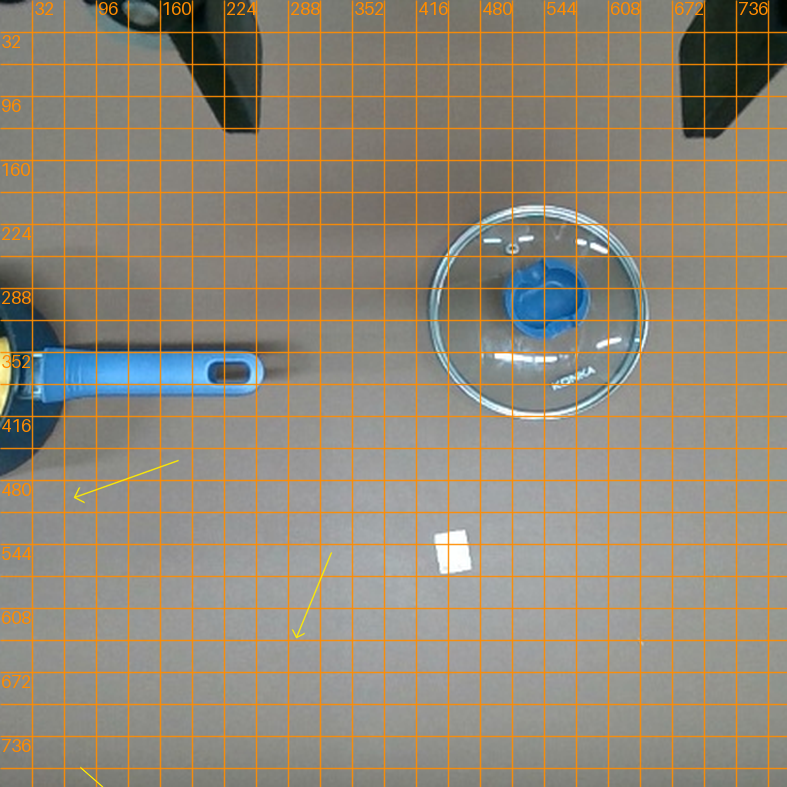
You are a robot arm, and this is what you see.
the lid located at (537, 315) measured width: 17 cm
